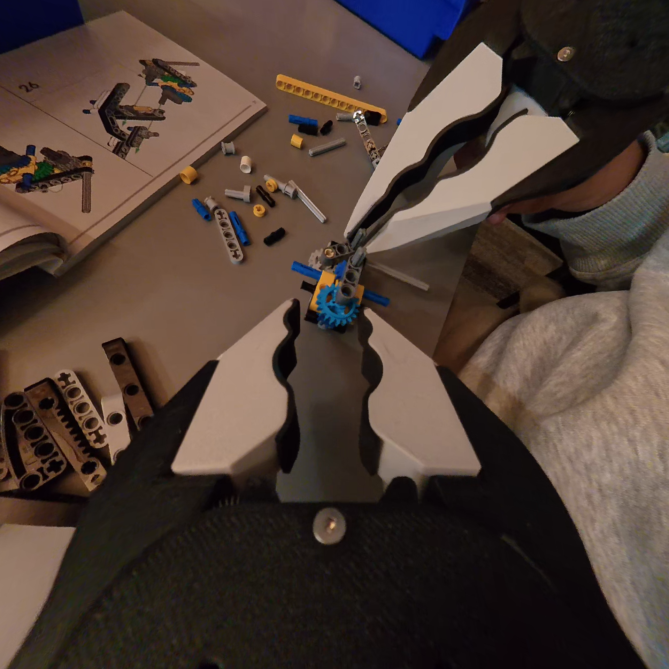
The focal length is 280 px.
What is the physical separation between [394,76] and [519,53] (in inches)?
9.46

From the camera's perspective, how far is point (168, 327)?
147mm

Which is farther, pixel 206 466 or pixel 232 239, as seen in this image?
pixel 232 239

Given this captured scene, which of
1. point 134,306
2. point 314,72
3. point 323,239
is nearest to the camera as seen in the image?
point 134,306

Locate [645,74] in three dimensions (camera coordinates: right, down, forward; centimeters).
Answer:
(11.9, -10.0, 10.8)

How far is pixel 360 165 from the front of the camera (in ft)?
0.78

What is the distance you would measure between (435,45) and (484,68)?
13.59 inches

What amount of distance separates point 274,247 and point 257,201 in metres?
0.04

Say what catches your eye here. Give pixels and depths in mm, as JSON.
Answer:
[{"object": "small lego assembly", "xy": [338, 286], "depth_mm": 131}, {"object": "pale grey sweater", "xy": [564, 416], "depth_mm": 112}]

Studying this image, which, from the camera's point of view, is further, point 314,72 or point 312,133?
point 314,72

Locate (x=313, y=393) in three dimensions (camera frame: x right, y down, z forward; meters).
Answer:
(-0.012, 0.033, 0.157)

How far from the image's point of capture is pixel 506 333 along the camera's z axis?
0.21 metres

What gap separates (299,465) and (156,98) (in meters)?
0.26

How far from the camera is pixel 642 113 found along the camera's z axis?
11.2 cm

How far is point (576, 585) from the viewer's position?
4.7cm

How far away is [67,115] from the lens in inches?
6.66

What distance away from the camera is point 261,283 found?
17.2cm

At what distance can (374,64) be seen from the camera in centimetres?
29.9
